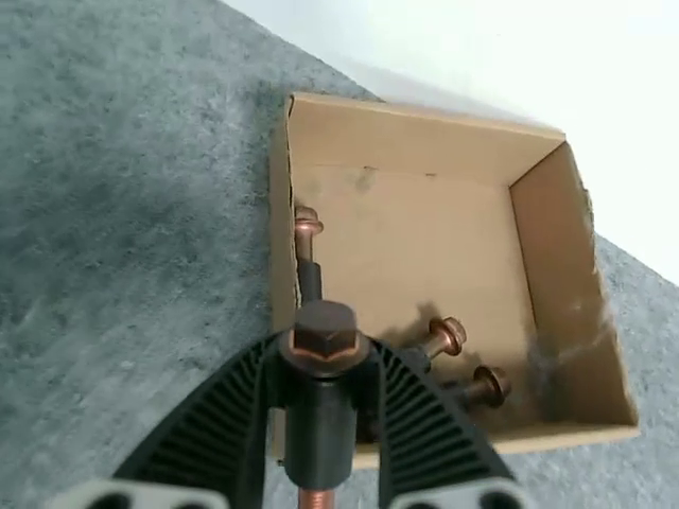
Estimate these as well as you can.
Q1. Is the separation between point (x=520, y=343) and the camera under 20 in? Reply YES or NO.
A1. YES

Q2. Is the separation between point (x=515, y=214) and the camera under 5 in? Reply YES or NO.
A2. NO

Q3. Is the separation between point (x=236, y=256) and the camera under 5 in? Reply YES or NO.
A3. NO

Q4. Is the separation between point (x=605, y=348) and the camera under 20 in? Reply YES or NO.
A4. YES

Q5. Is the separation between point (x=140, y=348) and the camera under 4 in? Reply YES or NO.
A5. NO

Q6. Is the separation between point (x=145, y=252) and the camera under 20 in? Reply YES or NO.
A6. YES

